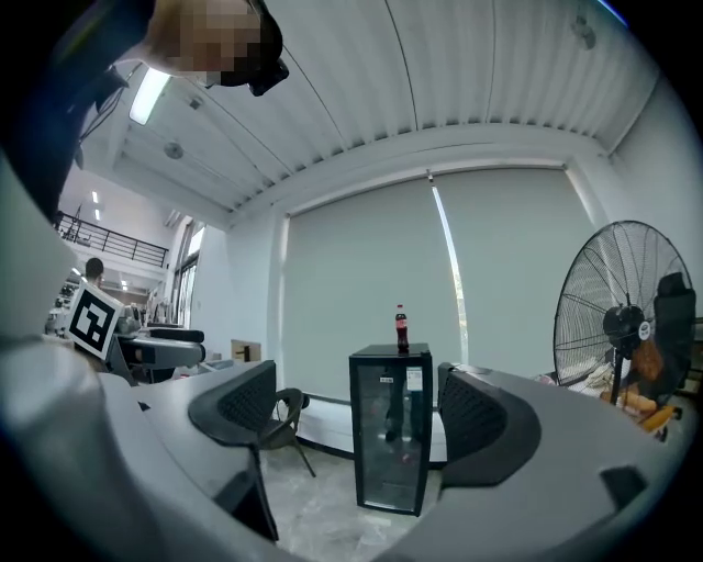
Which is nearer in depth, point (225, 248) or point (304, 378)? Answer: point (304, 378)
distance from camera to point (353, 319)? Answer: 1.39 m
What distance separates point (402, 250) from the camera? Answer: 1.32 m
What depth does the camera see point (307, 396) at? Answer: 1.37 m
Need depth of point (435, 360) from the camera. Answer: 1.09 m
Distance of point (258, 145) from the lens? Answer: 1.20 m
